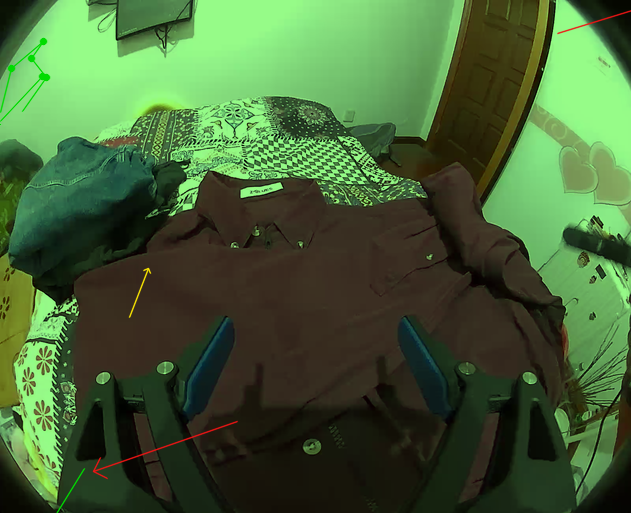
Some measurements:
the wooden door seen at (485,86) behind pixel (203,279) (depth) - 90.5 centimetres.
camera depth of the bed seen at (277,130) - 53.3 centimetres.
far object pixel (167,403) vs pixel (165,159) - Pixel (165,159).
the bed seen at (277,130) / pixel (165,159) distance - 27.4 centimetres.
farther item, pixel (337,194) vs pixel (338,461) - Pixel (337,194).
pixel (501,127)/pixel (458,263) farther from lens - Pixel (501,127).
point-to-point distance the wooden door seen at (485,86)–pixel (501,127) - 34.1 centimetres.
